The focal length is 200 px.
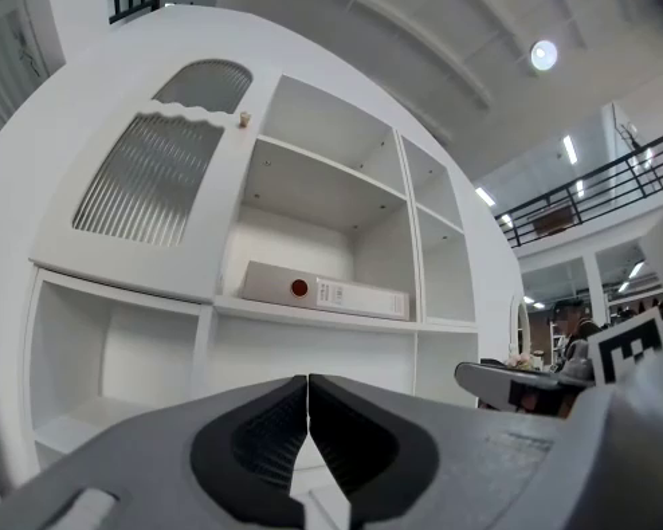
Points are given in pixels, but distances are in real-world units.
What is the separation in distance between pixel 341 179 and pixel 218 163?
10.06 inches

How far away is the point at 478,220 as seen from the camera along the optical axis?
1373 millimetres

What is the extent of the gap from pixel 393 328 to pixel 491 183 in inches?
195.66

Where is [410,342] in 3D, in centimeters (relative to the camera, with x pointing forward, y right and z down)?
(69.2, 29.1, 28.1)

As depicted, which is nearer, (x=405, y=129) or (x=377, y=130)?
(x=377, y=130)

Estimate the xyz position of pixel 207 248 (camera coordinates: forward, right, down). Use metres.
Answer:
(0.229, -0.157, -0.022)

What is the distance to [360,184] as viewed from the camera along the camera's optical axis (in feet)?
1.453

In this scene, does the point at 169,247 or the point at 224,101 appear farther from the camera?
the point at 224,101

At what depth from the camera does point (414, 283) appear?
42.9 cm

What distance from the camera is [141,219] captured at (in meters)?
0.198

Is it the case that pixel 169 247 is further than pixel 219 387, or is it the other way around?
pixel 219 387

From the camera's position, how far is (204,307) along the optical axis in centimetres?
22.2

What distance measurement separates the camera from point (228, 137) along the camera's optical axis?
28.8 cm

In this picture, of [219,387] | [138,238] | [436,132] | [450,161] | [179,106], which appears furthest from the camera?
[436,132]

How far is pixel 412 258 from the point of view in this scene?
448 millimetres

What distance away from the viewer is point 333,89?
944mm

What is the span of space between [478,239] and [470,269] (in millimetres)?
922

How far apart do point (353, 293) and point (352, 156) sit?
568 mm

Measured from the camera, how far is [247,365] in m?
0.421

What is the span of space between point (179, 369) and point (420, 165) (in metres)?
0.977

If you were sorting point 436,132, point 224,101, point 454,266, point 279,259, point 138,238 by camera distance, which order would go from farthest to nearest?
point 436,132 → point 454,266 → point 279,259 → point 224,101 → point 138,238

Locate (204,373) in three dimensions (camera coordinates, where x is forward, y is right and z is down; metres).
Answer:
(0.201, -0.155, 0.134)

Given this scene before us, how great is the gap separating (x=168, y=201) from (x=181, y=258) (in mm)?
87
